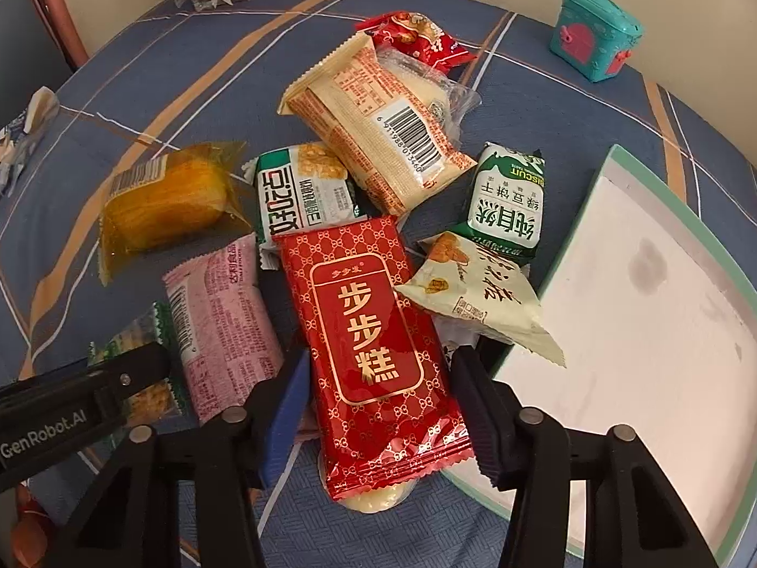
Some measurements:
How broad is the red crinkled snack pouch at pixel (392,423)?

I'd put it at 4.8 cm.

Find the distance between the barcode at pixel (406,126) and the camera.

Around 15.1 cm.

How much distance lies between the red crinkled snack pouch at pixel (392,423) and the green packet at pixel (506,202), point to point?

They're about 12.1 cm apart.

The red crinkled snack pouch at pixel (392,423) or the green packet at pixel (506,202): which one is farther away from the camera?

The green packet.

